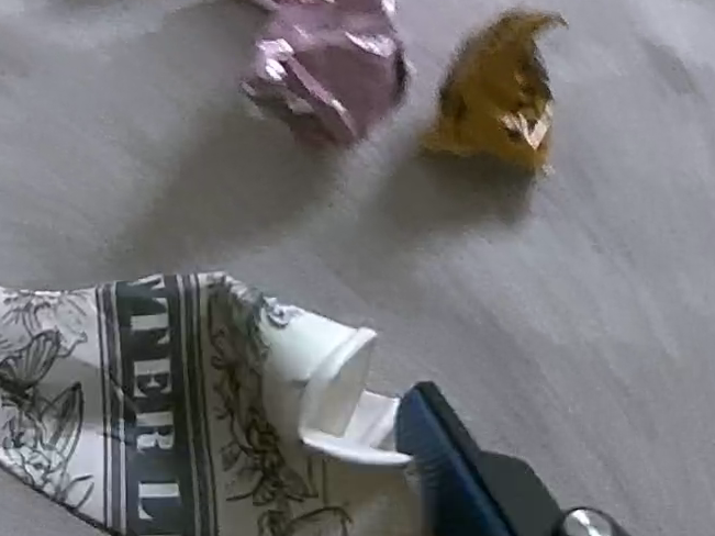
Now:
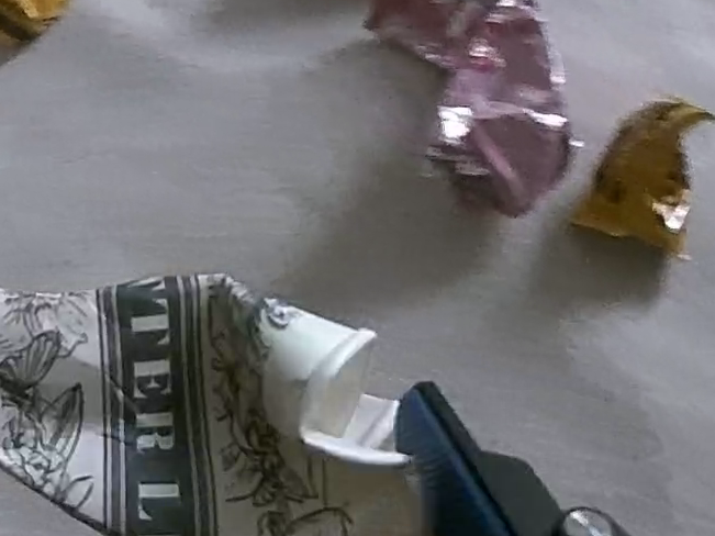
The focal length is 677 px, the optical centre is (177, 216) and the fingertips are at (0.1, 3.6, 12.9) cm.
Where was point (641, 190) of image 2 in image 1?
[488, 105]
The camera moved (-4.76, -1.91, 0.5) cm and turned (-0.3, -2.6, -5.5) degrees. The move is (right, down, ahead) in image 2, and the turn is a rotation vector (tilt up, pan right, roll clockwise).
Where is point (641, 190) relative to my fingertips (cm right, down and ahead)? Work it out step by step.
Same point in image 1: (488, 105)
Lens distortion: too large to triangulate
Depth by eye ≈ 20.1 cm
Right of the camera ≈ 16.7 cm
Down from the camera ≈ -1.0 cm
Offset = (right, down, depth) - fingertips = (16.7, -1.0, 20.1) - (0.1, 3.6, 12.9) = (16.6, -4.6, 7.2) cm
Would the fingertips close on that exact spot? no
